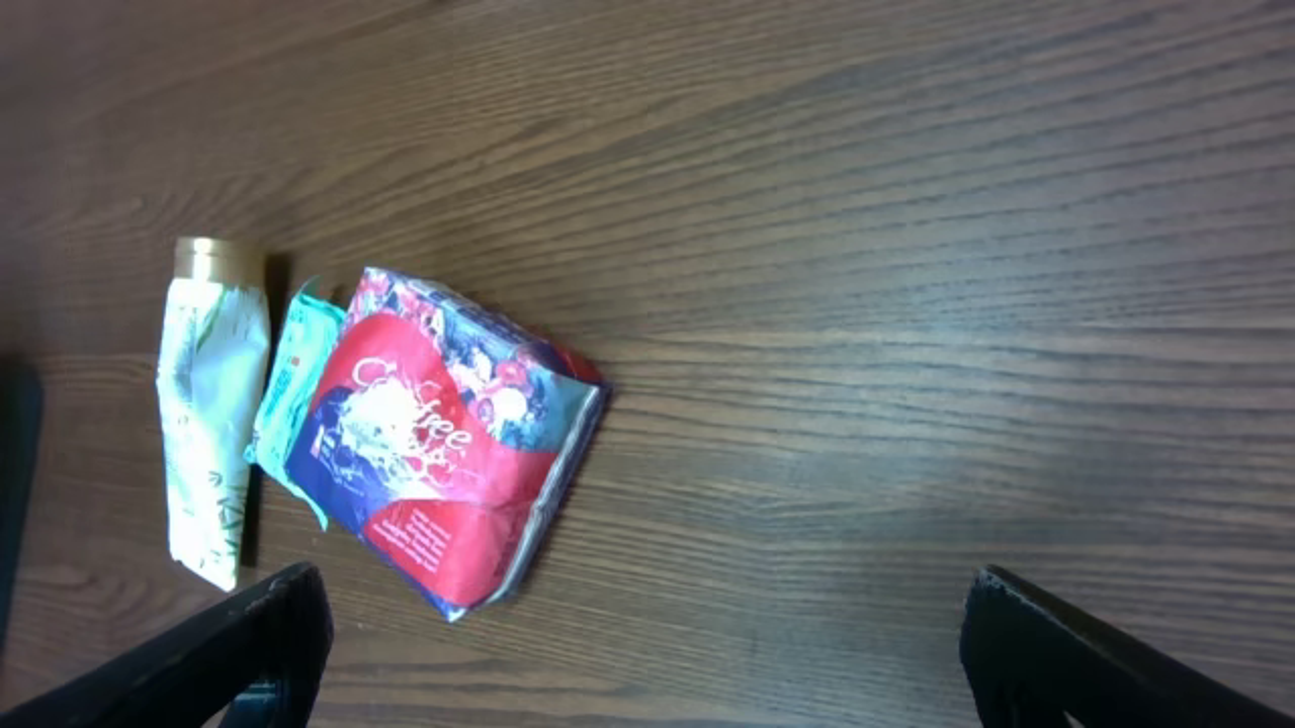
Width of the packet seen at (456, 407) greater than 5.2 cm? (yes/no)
yes
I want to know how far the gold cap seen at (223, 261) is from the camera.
Somewhere near 38.6 cm.
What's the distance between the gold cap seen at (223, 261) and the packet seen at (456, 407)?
Just about 21.1 cm.
